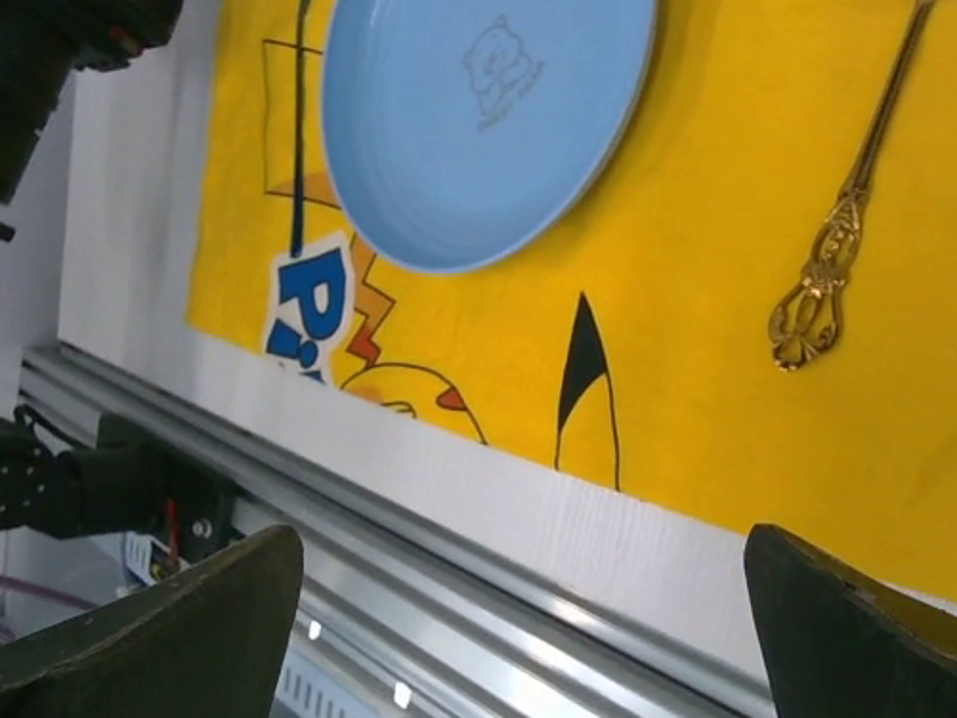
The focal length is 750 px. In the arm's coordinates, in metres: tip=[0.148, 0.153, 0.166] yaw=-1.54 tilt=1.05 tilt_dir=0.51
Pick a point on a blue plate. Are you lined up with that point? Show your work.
Blue plate: pixel (484, 86)
Where the gripper would land if lowered straight down: (792, 492)
Gap right in the picture ≈ -0.143 m
Gap up in the picture ≈ 0.185 m
Picture right, in the arm's axes = (cos(yaw), sin(yaw)) = (cos(-1.54), sin(-1.54)) = (0.031, -1.000)
Picture up, in the arm's axes = (-sin(yaw), cos(yaw)) = (1.000, 0.031)
Move = gap right × picture right + gap up × picture up = -0.143 × (0.031, -1.000) + 0.185 × (1.000, 0.031) = (0.181, 0.149) m
New position = tip + move = (0.148, 0.153) + (0.181, 0.149) = (0.329, 0.302) m
Length of the move = √(0.181² + 0.149²) = 0.234 m
Lined up (within 0.02 m)? 0.234 ≥ 0.02, so no
